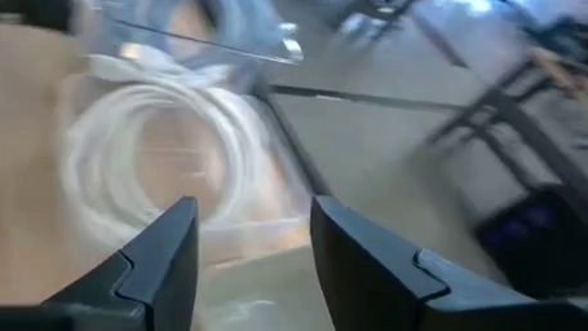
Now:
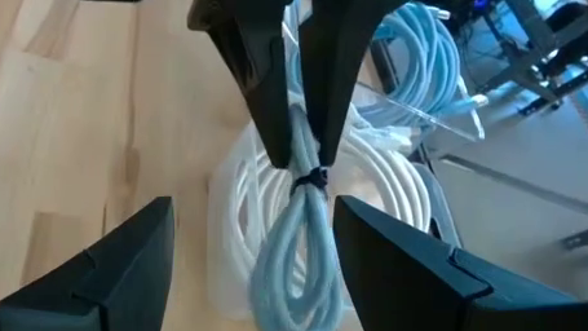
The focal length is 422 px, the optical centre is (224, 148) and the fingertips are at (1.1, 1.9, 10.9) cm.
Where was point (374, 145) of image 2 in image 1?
[190, 86]
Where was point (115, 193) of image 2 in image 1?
out of view
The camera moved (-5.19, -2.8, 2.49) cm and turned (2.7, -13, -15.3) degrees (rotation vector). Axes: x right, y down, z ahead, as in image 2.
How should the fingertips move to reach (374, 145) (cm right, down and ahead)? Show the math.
Same point in image 1: (190, 86)
Lens distortion: small
Corrected for the turn = (190, 86) rotated by (-2.7, 13, 15.3) degrees = (300, 111)
Shift in x = 300 − 374 = -74 px
Pixels from centre = 300 − 224 = 76 px
Depth = (focal length × move right − pixels from centre × move ahead) ÷ shift = (422 × (-5.19) − 76 × 2.49) ÷ (-74) = (-2190.18 − 189.24) ÷ (-74) = -2379.42 ÷ (-74) = 32.2 cm
Right of the camera = (x − centre x) × depth ÷ focal length = (374 − 224) × 32.2 ÷ 422 = 11.4 cm
Down from the camera = (y − centre y) × depth ÷ focal length = (145 − 148) × 32.2 ÷ 422 = -0.2 cm
From the fingertips = (right, down, depth) − fingertips = (11.4, -0.2, 32.2) − (1.1, 1.9, 10.9) = (10.3, -2.1, 21.3) cm
Between the fingers? no
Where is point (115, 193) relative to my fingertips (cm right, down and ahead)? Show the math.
Same point in image 1: out of view, so can't triangulate
Depth ≈ 30.1 cm
Right of the camera = (x − centre x) × depth ÷ focal length = (115 − 224) × 30.1 ÷ 422 = -7.8 cm
Down from the camera = (y − centre y) × depth ÷ focal length = (193 − 148) × 30.1 ÷ 422 = 3.2 cm
From the fingertips = (right, down, depth) − fingertips = (-7.8, 3.2, 30.1) − (1.1, 1.9, 10.9) = (-8.9, 1.3, 19.2) cm
Between the fingers? no
